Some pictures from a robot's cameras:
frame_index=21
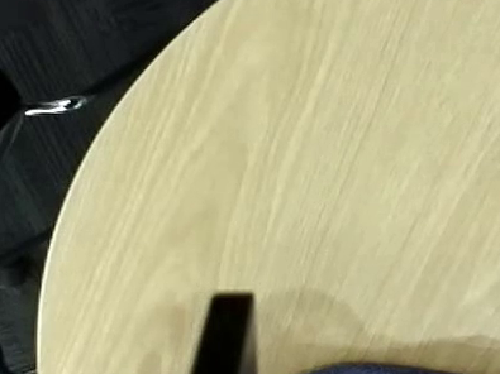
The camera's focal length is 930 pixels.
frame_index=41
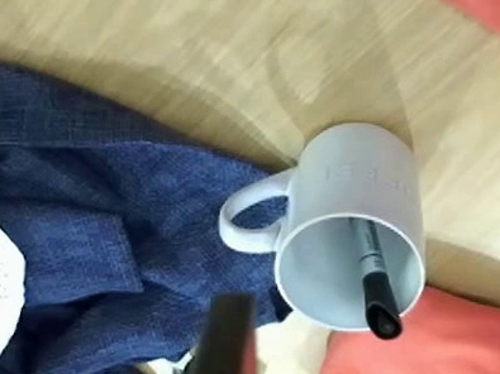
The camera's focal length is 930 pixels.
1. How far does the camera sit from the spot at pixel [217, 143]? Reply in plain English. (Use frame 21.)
0.681 m, roughly.
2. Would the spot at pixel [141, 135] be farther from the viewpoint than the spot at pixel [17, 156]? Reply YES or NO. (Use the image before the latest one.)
NO
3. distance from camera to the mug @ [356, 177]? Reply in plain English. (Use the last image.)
About 0.551 m.
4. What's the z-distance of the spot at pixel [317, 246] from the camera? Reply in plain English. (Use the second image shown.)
Around 0.611 m.
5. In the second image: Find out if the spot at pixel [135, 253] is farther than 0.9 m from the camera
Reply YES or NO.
NO
